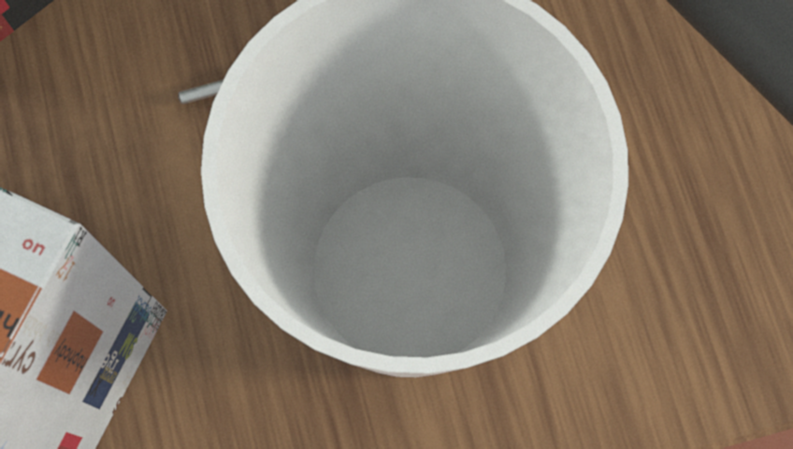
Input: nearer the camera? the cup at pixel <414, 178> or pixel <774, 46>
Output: Pixel <774, 46>
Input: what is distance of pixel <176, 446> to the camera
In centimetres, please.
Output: 31.5 centimeters
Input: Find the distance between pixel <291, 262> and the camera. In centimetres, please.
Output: 29.4 centimeters
